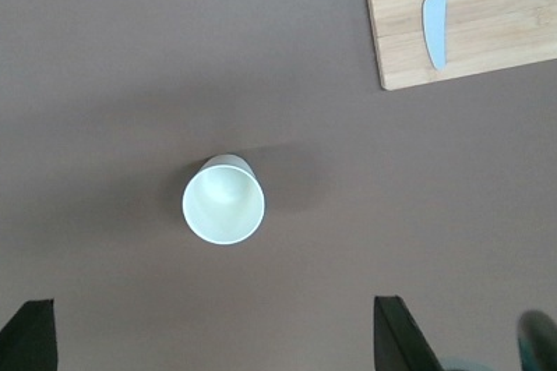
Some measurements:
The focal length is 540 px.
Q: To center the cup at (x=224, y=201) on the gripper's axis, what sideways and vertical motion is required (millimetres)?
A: 13 to the left / 84 down
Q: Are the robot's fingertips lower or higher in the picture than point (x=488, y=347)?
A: higher
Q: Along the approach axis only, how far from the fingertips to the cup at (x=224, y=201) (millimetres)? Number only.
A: 401
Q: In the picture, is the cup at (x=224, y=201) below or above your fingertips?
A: above
